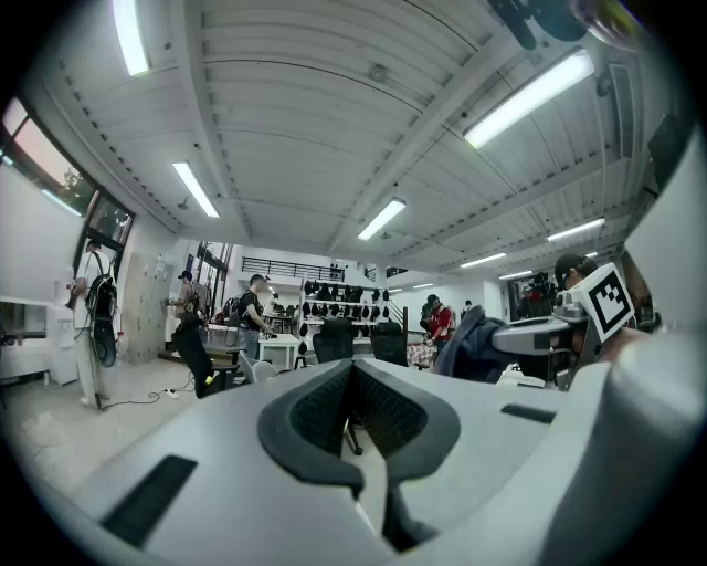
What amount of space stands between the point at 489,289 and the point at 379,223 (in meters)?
4.685

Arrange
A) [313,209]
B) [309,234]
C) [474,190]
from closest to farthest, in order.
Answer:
[474,190] → [313,209] → [309,234]

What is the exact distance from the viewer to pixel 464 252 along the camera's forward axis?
162.51 inches

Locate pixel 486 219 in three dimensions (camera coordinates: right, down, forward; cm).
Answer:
(229.0, -101.6, 232.0)

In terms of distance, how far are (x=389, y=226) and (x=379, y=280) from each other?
173.5 centimetres

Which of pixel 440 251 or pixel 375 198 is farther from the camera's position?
pixel 440 251

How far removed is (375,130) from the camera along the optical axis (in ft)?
4.294

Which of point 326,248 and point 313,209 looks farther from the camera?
point 326,248

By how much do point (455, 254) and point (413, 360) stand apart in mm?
3314

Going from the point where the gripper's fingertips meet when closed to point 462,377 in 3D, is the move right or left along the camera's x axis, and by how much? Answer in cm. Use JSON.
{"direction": "right", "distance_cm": 15.5}

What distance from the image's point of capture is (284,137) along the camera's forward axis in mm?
1348

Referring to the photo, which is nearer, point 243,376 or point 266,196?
point 243,376

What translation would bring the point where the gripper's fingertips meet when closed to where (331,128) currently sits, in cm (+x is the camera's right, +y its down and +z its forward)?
(-20.8, -151.4, 118.6)

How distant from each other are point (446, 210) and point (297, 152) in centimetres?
241.8

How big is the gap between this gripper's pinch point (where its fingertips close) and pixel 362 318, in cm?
362.2

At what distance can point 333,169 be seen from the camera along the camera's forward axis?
1.845 m

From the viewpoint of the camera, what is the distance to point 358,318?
11.753ft

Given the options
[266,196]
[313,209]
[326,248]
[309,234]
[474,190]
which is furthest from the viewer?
[326,248]

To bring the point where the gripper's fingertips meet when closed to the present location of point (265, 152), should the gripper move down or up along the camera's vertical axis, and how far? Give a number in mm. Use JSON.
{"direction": "up", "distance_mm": 1493}

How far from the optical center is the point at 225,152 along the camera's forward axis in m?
1.382

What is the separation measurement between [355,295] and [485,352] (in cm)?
351.7

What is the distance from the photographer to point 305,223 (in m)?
3.187

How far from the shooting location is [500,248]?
11.818 feet

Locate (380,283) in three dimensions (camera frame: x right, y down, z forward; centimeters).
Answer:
(76.5, 12.9, 451.8)

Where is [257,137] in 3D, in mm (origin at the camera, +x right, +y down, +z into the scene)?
(-988, -1478, 1295)

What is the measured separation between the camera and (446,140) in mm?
1295

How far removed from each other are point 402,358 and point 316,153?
2700 millimetres
